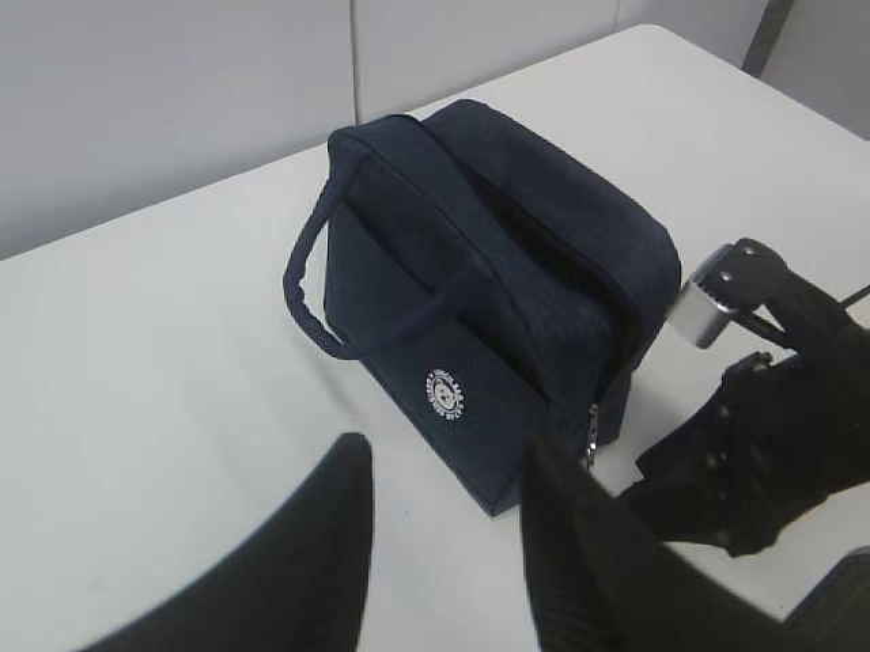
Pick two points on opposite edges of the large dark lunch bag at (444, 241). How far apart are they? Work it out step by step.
Real size ~ 25.9 cm
Opposite edges: (333, 132), (622, 416)
Apparent size = sqrt((622 - 333)**2 + (416 - 132)**2) = 405 px
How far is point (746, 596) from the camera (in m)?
0.42
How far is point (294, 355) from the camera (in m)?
0.52
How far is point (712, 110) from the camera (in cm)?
77.3
